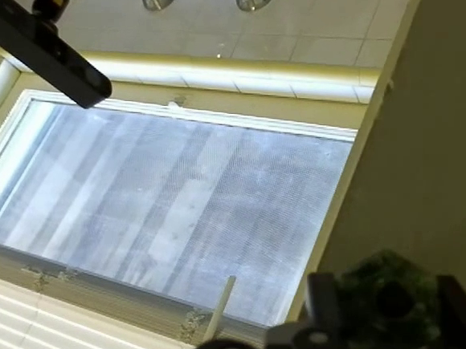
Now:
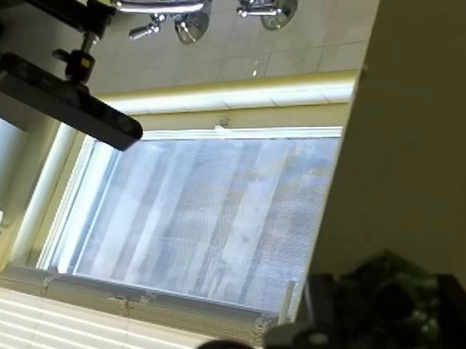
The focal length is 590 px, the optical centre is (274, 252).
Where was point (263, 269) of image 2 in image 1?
[196, 261]
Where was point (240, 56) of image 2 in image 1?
[208, 33]
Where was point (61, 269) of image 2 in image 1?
out of view
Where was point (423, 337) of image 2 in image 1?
on the gripper
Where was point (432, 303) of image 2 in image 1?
on the gripper
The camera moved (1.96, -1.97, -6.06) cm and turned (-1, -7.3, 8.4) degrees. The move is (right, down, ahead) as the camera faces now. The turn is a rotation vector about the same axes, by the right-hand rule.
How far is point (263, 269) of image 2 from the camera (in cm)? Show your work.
In image 1: (196, 261)
Lens distortion: small
Without the rotation = (196, 261) rotated by (1, 7.3, -8.4) degrees = (273, 256)
Disparity in y = 256 - 269 = -13 px
Pixels from centre = 256 - 252 = 4 px
Depth = (focal length * move down - pixels from centre * move ahead) / disparity = (590 * (-1.97) - 4 * (-6.06)) / (-13) = (-1162.3 - (-24.24)) / (-13) = -1138.06 / (-13) = 87.5 cm
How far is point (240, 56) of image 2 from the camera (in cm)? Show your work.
In image 1: (208, 33)
Lens distortion: small
Without the rotation = (208, 33) rotated by (1, 7.3, -8.4) degrees = (251, 30)
Disparity in y = 30 - 56 = -26 px
Pixels from centre = 30 - 252 = -222 px
Depth = (focal length * move down - pixels from centre * move ahead) / disparity = (590 * (-1.97) - (-222) * (-6.06)) / (-26) = (-1162.3 - 1345.32) / (-26) = -2507.62 / (-26) = 96.4 cm
